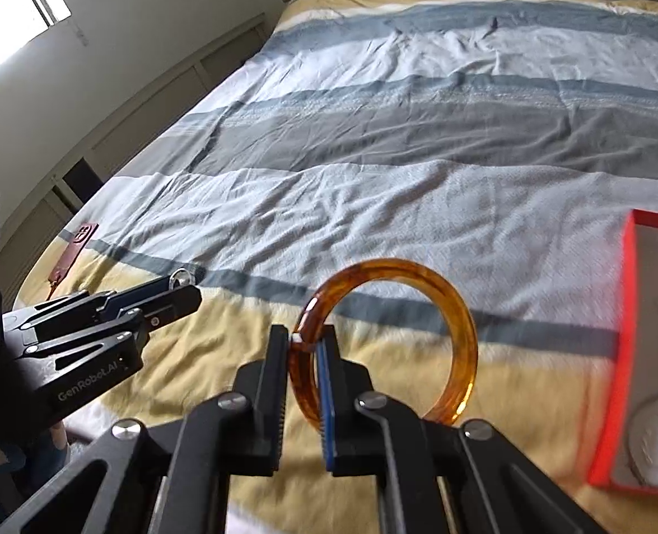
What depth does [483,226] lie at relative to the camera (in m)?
0.294

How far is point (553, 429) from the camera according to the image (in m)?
0.170

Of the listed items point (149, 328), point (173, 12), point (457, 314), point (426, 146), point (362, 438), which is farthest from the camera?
point (173, 12)

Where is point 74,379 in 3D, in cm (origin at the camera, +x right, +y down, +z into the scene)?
(-10.3, 4.9, 10.7)

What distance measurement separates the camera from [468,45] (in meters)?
0.577

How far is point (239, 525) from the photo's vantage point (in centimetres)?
19.5

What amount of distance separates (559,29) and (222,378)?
94.7 centimetres

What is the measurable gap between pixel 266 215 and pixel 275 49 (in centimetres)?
95.3

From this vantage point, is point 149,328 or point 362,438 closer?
point 362,438

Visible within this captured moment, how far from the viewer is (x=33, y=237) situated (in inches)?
39.20

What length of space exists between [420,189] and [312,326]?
272mm

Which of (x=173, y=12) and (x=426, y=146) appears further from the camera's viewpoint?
(x=173, y=12)

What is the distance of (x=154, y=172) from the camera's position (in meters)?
0.642

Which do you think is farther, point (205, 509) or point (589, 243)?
point (589, 243)

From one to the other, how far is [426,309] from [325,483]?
15.0 centimetres

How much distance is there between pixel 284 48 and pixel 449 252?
104.5cm

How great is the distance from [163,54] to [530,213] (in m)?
1.696

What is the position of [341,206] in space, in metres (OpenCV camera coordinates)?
(0.014, -0.067, 0.375)

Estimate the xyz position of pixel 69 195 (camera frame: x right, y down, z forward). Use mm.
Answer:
(-1054, -276, 1086)

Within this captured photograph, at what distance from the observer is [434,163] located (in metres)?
0.363

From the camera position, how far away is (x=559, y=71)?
1.377 feet

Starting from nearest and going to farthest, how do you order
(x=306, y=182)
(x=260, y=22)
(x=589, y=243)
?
(x=589, y=243), (x=306, y=182), (x=260, y=22)

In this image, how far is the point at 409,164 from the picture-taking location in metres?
0.382
